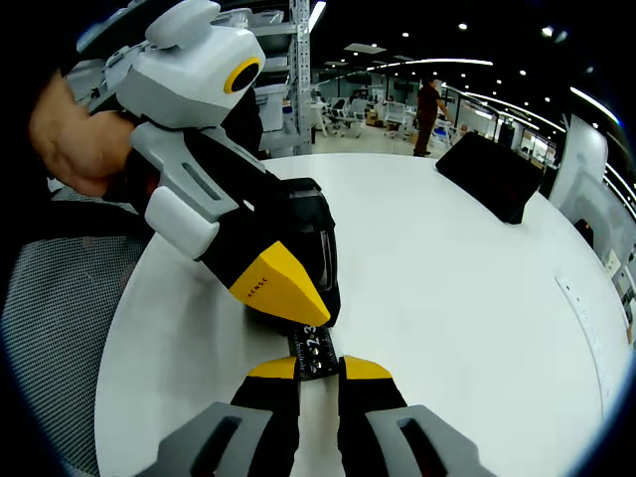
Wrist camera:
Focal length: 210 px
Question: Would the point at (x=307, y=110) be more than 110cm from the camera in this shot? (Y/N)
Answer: N.

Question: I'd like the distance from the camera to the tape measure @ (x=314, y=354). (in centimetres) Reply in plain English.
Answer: The z-distance from the camera to the tape measure @ (x=314, y=354) is 11.6cm.

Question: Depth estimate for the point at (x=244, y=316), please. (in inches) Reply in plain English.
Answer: The camera is separated from the point at (x=244, y=316) by 6.0in.

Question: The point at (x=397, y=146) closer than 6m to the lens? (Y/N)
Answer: Y.

